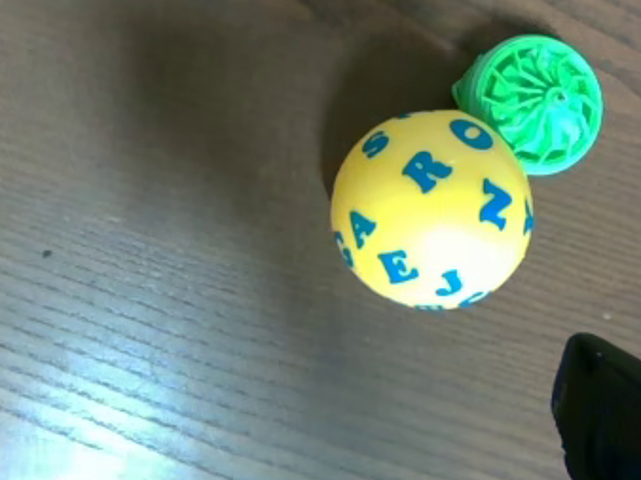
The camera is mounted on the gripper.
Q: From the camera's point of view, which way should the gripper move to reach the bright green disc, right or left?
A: Right.
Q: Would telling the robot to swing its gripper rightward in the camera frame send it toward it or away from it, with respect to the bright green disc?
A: Toward it.
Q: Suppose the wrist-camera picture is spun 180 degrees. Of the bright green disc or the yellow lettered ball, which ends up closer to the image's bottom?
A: The bright green disc.
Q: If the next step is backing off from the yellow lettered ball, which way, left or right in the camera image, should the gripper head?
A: Left.
